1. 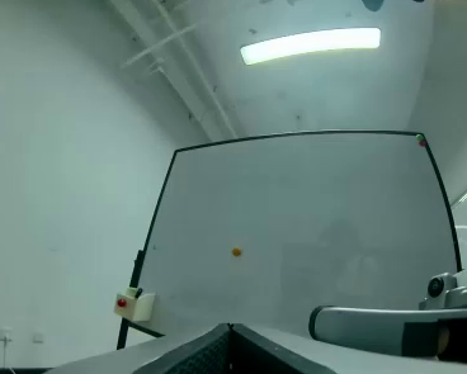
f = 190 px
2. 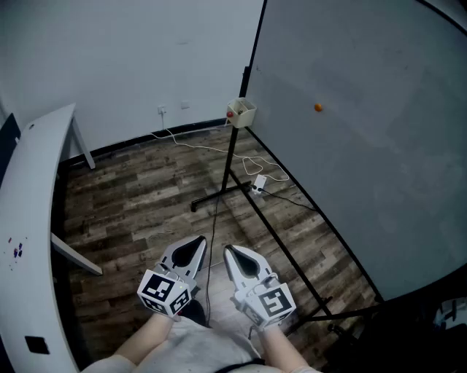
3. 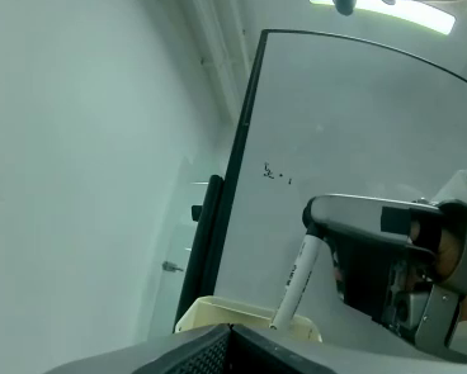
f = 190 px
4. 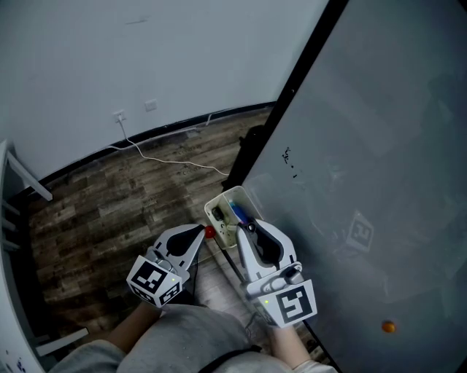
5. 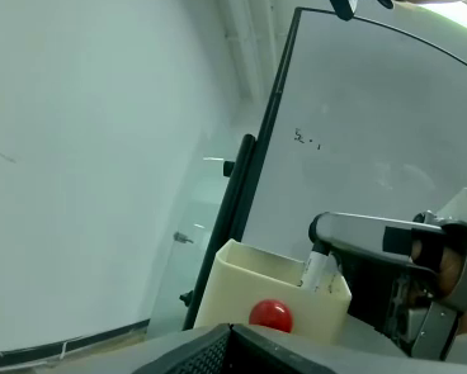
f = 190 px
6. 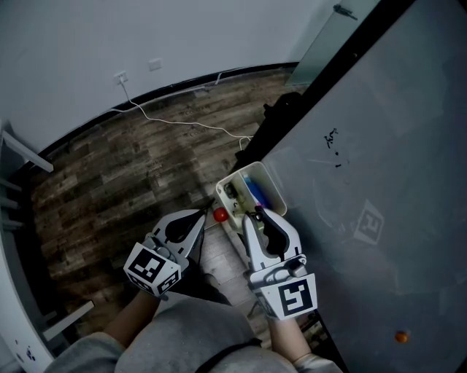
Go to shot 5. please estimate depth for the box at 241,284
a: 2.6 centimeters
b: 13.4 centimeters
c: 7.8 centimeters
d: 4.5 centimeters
b
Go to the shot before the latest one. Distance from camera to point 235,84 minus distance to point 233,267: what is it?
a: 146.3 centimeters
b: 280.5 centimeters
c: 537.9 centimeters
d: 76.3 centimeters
b
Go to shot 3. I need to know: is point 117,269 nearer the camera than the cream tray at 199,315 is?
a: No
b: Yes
a
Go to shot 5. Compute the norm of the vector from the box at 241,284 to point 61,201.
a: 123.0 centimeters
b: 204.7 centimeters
a
